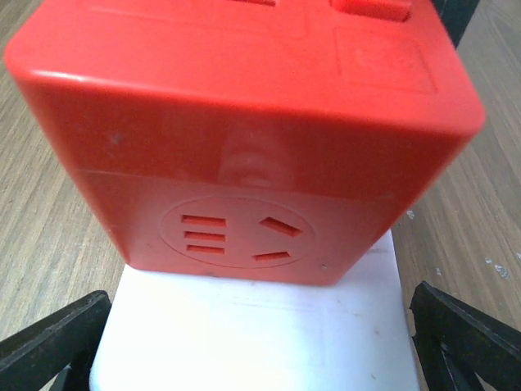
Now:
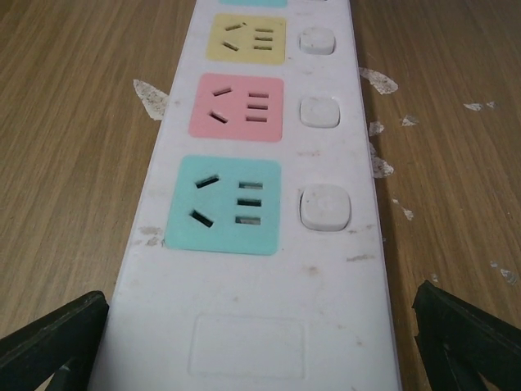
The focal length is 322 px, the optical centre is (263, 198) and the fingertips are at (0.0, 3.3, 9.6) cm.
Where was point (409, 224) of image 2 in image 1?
[411, 222]
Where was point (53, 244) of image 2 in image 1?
[57, 229]
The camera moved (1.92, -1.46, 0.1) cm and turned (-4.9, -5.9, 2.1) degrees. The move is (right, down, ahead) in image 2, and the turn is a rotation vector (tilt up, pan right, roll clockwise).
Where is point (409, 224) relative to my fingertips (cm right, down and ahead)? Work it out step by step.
Match in image 1: (411, 222)
Lens distortion: small
Without the rotation = (411, 222) rotated by (4.9, 5.9, -2.1) degrees = (453, 189)
Disparity in x = 453 − 409 = 44 px
Pixels from centre = 453 − 263 = 190 px
Depth = (focal length × move right − pixels from centre × move ahead) / disparity = (322 × 1.92 − 190 × 0.1) / 44 = (618.24 − 19) / 44 = 599.24 / 44 = 13.6 cm
Right of the camera = (x − centre x) × depth / focal length = (409 − 263) × 13.6 / 322 = 6.2 cm
Down from the camera = (y − centre y) × depth / focal length = (224 − 198) × 13.6 / 322 = 1.1 cm
Offset = (right, down, depth) − fingertips = (6.2, 1.1, 13.6) − (0.0, 3.3, 9.6) = (6.2, -2.2, 4.0) cm
Would closing now pinch that exact spot? no
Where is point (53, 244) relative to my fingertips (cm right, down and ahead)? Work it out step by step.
Match in image 1: (57, 229)
Lens distortion: small
Without the rotation = (57, 229) rotated by (4.9, 5.9, -2.1) degrees = (103, 207)
Disparity in x = 103 − 53 = 50 px
Pixels from centre = 103 − 263 = -160 px
Depth = (focal length × move right − pixels from centre × move ahead) / disparity = (322 × 1.92 − (-160) × 0.1) / 50 = (618.24 − (-16)) / 50 = 634.24 / 50 = 12.7 cm
Right of the camera = (x − centre x) × depth / focal length = (53 − 263) × 12.7 / 322 = -8.3 cm
Down from the camera = (y − centre y) × depth / focal length = (244 − 198) × 12.7 / 322 = 1.8 cm
Offset = (right, down, depth) − fingertips = (-8.3, 1.8, 12.7) − (0.0, 3.3, 9.6) = (-8.3, -1.5, 3.1) cm
Would closing now pinch that exact spot? no
